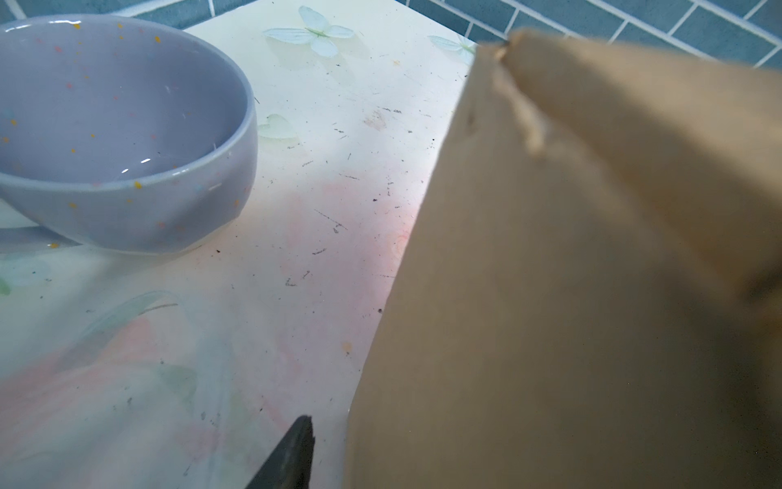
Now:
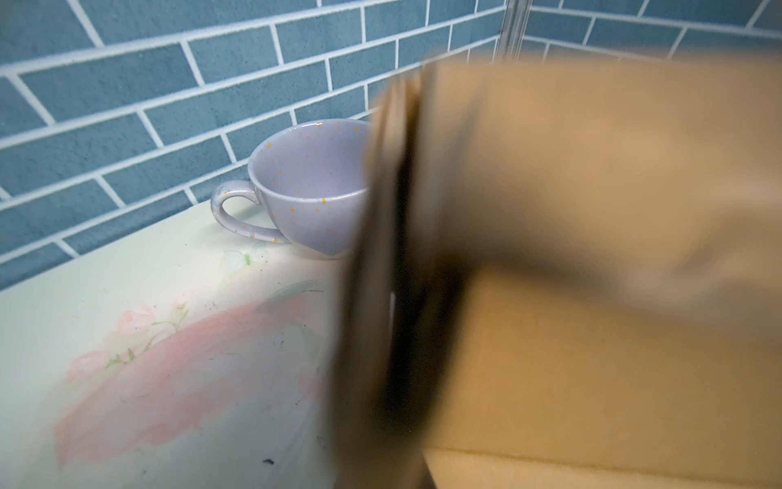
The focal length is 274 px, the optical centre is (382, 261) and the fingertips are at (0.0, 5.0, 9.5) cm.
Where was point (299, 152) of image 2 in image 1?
[48, 76]
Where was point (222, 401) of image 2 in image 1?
out of view
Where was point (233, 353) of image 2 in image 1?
[37, 453]
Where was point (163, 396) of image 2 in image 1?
out of view
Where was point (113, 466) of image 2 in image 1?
out of view
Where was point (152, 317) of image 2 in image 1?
out of view
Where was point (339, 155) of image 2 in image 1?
[137, 84]
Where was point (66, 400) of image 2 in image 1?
out of view
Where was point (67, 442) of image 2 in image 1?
out of view
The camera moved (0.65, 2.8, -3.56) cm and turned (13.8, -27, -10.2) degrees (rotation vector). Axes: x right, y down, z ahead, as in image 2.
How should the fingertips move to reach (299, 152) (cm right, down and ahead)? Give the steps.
In image 1: (48, 76)
Lens distortion: small, but non-square pixels can throw off triangulation
Estimated depth ≈ 25.8 cm
Right of the camera ≈ -7.8 cm
Down from the camera ≈ -9.6 cm
From the fingertips = (right, down, depth) - fingertips = (-7.8, -9.6, 25.8) - (0.0, 5.0, 9.5) = (-7.8, -14.6, 16.3) cm
Would the fingertips close on that exact spot? no
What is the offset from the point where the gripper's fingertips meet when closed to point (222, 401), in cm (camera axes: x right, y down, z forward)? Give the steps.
In image 1: out of view, so can't triangulate
Estimated depth ≈ 17.2 cm
Right of the camera ≈ -10.0 cm
Down from the camera ≈ 8.2 cm
From the fingertips = (right, down, depth) - fingertips = (-10.0, 8.2, 17.2) - (0.0, 5.0, 9.5) = (-10.0, 3.2, 7.7) cm
Would the fingertips close on that exact spot? no
